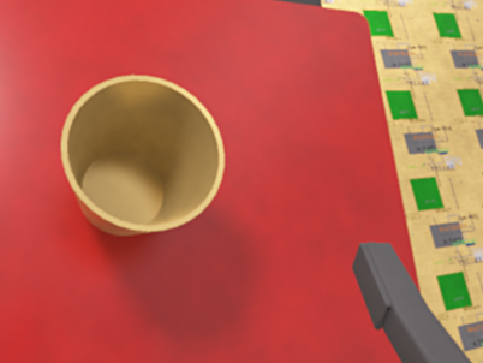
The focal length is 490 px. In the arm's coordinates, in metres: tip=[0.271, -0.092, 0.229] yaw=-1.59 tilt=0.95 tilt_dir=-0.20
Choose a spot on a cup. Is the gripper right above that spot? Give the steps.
Cup: pixel (141, 155)
Where the gripper would land if lowered vertically: (98, 297)
Offset right in the picture ~ 0.023 m
Offset up in the picture ~ 0.102 m
Picture right, in the arm's axes = (cos(yaw), sin(yaw)) = (cos(-1.59), sin(-1.59)) = (-0.019, -1.000)
Picture up, in the arm's axes = (-sin(yaw), cos(yaw)) = (1.000, -0.019)
Move = offset right * picture right + offset up * picture up = 0.023 * (-0.019, -1.000) + 0.102 * (1.000, -0.019) = (0.102, -0.025) m
New position = tip + move = (0.271, -0.092) + (0.102, -0.025) = (0.373, -0.117) m
Length of the move = sqrt(0.102**2 + (-0.025)**2) = 0.105 m
Lined up (within 0.02 m)? 0.105 >= 0.02, so no
